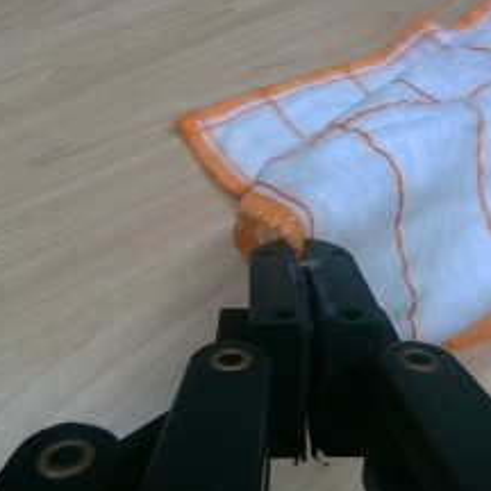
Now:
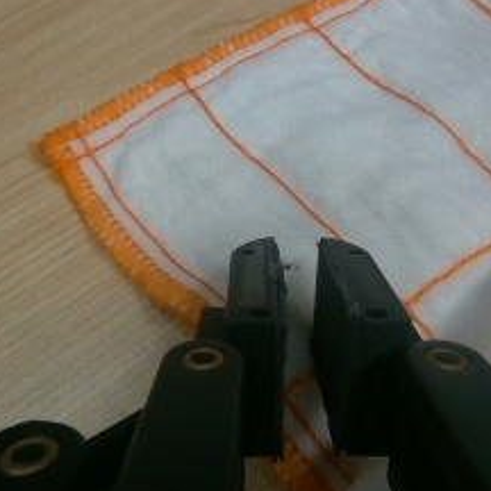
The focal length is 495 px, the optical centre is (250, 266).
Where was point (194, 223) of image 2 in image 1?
[270, 171]
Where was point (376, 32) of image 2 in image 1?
[391, 80]
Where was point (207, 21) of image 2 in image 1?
[279, 66]
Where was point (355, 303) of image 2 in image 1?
on the gripper
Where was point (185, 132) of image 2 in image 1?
[265, 123]
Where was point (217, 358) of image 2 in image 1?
on the gripper
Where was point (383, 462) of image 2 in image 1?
on the gripper
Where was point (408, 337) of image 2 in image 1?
on the gripper
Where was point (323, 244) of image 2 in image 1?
on the gripper
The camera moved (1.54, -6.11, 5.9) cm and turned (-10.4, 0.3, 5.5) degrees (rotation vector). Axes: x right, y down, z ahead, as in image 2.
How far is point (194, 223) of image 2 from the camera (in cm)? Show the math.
Same point in image 1: (270, 171)
Lens distortion: small
With the camera's turn undone = (270, 171) rotated by (10.4, -0.3, -5.5) degrees = (254, 72)
Disparity in y = 72 - 223 = -151 px
Pixels from centre = 72 - 266 = -194 px
Depth = (focal length · move down - pixels from centre · move ahead) / disparity = (495 · (-6.11) - (-194) · 5.9) / (-151) = (-3024.45 - (-1144.6)) / (-151) = -1879.85 / (-151) = 12.4 cm
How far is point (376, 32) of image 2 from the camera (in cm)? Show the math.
Same point in image 1: (391, 80)
Lens distortion: small
With the camera's turn undone = (391, 80) rotated by (10.4, -0.3, -5.5) degrees = (377, -45)
Disparity in y = -45 - 32 = -77 px
Pixels from centre = -45 - 266 = -311 px
Depth = (focal length · move down - pixels from centre · move ahead) / disparity = (495 · (-6.11) - (-311) · 5.9) / (-77) = (-3024.45 - (-1834.9)) / (-77) = -1189.55 / (-77) = 15.4 cm
